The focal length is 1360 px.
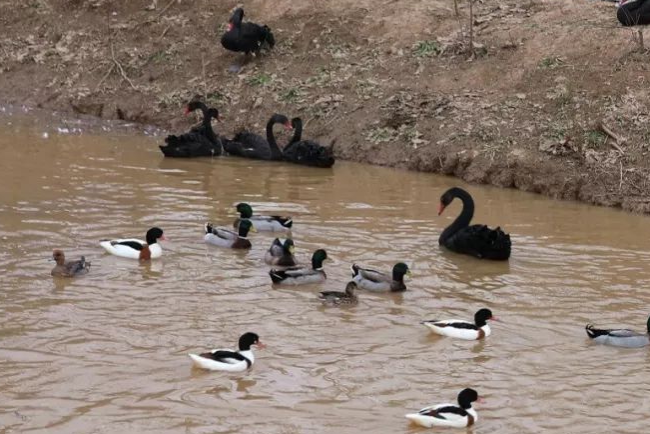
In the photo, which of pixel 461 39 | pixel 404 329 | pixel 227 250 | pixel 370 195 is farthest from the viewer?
pixel 461 39

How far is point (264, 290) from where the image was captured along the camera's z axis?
1355 cm

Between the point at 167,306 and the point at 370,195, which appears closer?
the point at 167,306

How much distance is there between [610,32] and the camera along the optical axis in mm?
20098

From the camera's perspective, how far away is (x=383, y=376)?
36.7 feet

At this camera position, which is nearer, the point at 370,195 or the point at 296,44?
the point at 370,195

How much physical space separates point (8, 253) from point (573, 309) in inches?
229

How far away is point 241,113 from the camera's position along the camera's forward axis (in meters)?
21.3

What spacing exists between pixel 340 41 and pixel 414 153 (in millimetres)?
3629

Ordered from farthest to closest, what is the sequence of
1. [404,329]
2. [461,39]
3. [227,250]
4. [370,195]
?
[461,39], [370,195], [227,250], [404,329]

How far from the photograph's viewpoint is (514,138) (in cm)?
1878

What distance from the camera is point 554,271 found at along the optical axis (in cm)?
1447

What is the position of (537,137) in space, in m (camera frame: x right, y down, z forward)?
(2.93, -1.09, 18.64)

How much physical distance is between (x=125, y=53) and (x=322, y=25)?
347 cm

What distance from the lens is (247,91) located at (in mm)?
21745

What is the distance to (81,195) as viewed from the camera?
17.1 m

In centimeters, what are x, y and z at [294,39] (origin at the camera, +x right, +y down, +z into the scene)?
(-51, -293, 2243)

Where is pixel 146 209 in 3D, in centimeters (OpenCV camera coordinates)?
(-216, -9, 1655)

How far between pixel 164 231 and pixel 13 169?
3.67 meters

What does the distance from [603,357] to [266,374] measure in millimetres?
2969

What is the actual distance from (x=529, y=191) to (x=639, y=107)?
1983mm

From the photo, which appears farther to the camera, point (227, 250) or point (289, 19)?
point (289, 19)

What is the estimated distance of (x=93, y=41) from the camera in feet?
78.2
